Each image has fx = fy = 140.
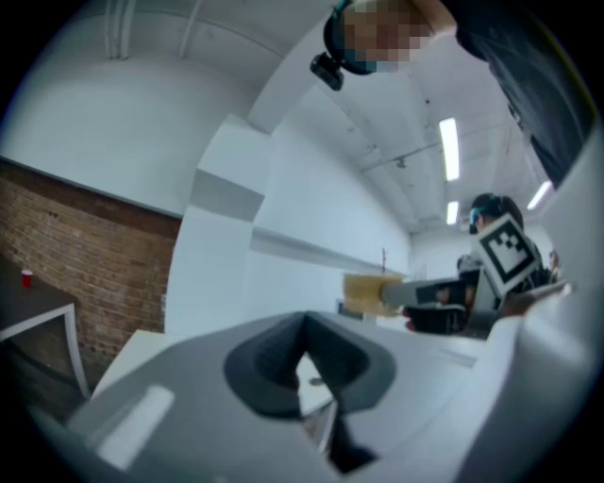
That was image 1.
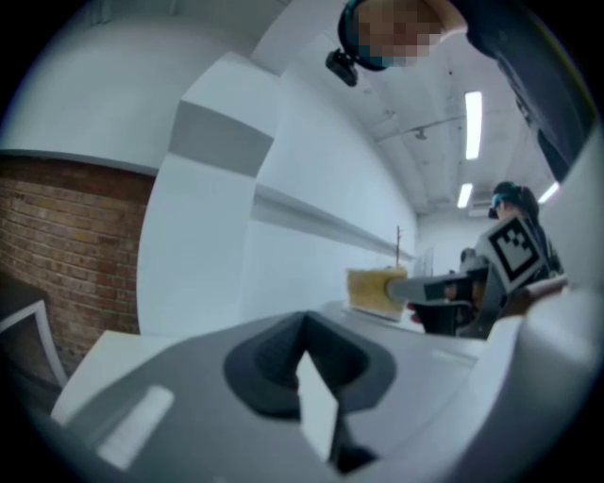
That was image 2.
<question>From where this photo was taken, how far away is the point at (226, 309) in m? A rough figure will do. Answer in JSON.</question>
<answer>{"answer_m": 0.5}</answer>
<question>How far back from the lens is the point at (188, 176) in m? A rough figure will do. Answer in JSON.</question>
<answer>{"answer_m": 0.4}</answer>
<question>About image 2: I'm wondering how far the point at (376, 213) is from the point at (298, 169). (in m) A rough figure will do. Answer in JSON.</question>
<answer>{"answer_m": 1.1}</answer>
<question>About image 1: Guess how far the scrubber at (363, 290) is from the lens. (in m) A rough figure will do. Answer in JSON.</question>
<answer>{"answer_m": 0.2}</answer>
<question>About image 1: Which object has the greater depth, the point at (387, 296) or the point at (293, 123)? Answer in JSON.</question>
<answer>{"answer": "point at (293, 123)"}</answer>
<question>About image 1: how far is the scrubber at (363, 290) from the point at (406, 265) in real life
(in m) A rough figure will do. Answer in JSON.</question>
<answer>{"answer_m": 4.2}</answer>
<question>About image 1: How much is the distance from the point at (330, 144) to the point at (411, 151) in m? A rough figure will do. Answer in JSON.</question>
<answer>{"answer_m": 1.4}</answer>
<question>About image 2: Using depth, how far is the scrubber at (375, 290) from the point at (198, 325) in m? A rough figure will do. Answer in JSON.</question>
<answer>{"answer_m": 0.6}</answer>
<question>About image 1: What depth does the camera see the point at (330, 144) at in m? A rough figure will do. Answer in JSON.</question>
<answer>{"answer_m": 1.8}</answer>
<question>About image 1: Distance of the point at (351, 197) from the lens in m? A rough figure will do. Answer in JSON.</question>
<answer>{"answer_m": 1.8}</answer>
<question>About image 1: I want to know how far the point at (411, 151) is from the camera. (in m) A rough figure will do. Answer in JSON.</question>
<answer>{"answer_m": 1.8}</answer>
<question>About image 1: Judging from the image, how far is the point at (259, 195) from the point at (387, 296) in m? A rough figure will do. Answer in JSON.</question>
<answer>{"answer_m": 0.8}</answer>
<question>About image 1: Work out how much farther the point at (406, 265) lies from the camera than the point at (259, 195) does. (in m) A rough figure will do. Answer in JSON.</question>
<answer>{"answer_m": 2.6}</answer>
